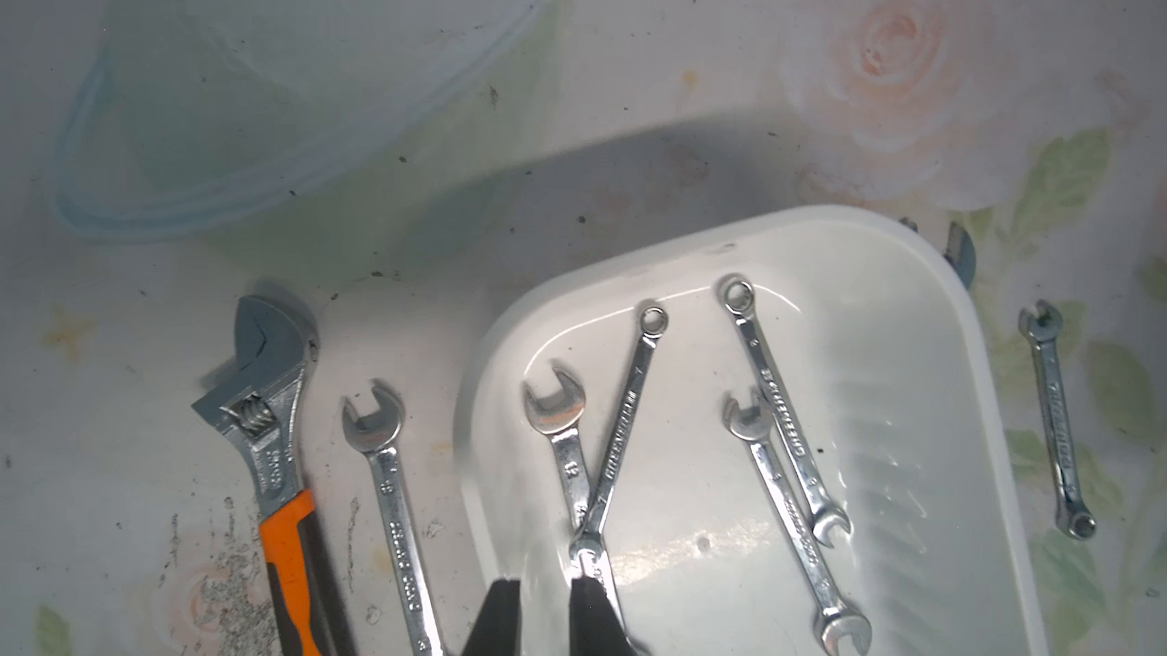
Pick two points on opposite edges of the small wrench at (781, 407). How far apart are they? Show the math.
True size ~ 11.6 cm
Edges: (727, 276), (831, 527)
Size in the image = sqrt((831 - 727)**2 + (527 - 276)**2) = 272 px
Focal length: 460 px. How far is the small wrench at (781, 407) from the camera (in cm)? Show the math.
Distance from the camera = focal length * true size / size in the image = 460 * 11.6 / 272 = 19.6 cm
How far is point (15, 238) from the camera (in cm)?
20.4
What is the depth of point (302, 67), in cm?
19.8
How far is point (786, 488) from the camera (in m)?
0.20
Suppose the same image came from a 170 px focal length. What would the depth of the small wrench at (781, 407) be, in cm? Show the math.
Distance from the camera = focal length * true size / size in the image = 170 * 11.6 / 272 = 7.2 cm
